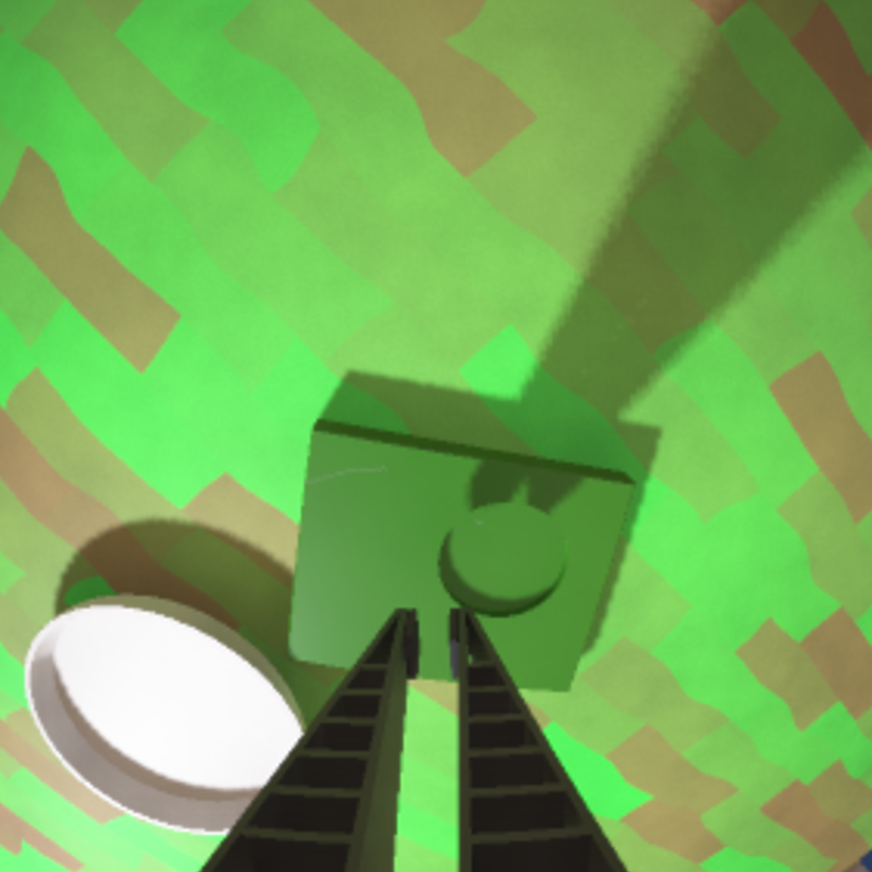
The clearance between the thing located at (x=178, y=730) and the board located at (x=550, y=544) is 0.007 m.
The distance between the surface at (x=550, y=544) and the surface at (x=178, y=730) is 0.147 m.
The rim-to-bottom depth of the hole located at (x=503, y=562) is 0.004 m.
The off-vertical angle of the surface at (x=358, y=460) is 90°.
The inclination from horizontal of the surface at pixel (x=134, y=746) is 0°.
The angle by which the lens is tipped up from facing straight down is 16°.
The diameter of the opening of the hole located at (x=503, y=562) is 0.037 m.
